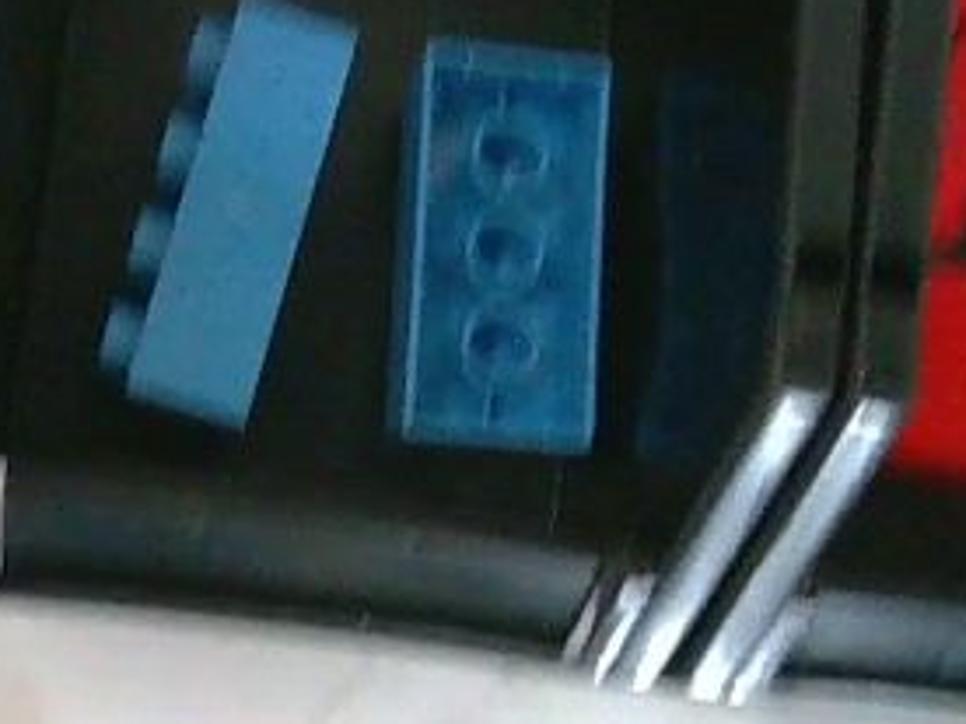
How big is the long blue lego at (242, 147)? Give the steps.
Actual size ≈ 6.6 cm
Edges: (166, 406), (284, 6)
Size in pixels = √((284 - 166)² + (406 - 6)²) = 417 px
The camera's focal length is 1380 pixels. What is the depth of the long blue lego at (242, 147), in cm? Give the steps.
Distance = focal length · actual size / size in pixels = 1380 · 6.6 / 417 = 21.8 cm
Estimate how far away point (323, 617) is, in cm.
21.2
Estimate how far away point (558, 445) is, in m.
0.224
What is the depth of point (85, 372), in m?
0.237
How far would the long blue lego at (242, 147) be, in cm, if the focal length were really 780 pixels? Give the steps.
Distance = focal length · actual size / size in pixels = 780 · 6.6 / 417 = 12.3 cm
